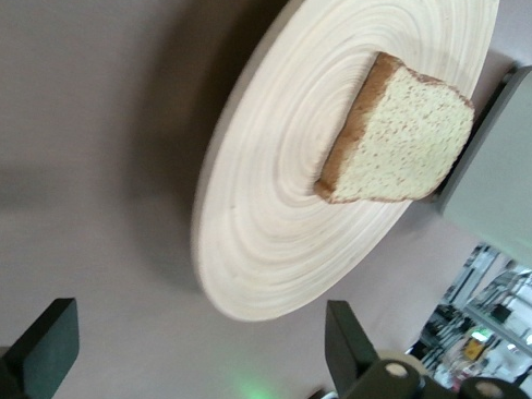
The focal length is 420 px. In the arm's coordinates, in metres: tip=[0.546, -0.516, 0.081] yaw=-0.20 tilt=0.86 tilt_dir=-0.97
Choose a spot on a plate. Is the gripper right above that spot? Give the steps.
Plate: at (312, 225)
Spot straight below the gripper: (100, 211)
Offset right in the image ≈ 0.159 m
Offset up in the image ≈ -0.100 m
Image right, in the arm's axes = (cos(yaw), sin(yaw)) = (cos(-0.20), sin(-0.20)) = (0.980, -0.199)
Image up, in the arm's axes = (-sin(yaw), cos(yaw)) = (0.199, 0.980)
Move = offset right × image right + offset up × image up = 0.159 × (0.980, -0.199) + (-0.100) × (0.199, 0.980) = (0.136, -0.130) m
Goal = tip + move = (0.546, -0.516) + (0.136, -0.130) = (0.682, -0.646) m
Length of the move = √(0.136² + (-0.130)²) = 0.188 m
Lined up (within 0.02 m)? 0.188 ≥ 0.02, so no
